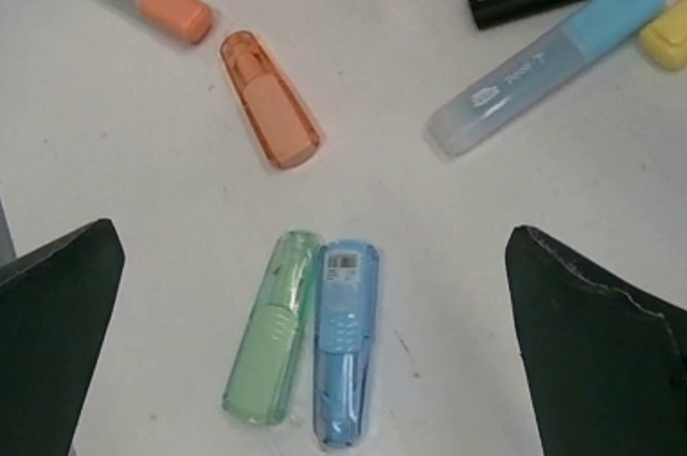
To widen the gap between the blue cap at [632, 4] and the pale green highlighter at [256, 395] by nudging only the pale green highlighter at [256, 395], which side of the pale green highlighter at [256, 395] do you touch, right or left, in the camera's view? right
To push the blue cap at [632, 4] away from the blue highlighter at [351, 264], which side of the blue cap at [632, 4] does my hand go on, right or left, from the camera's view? left
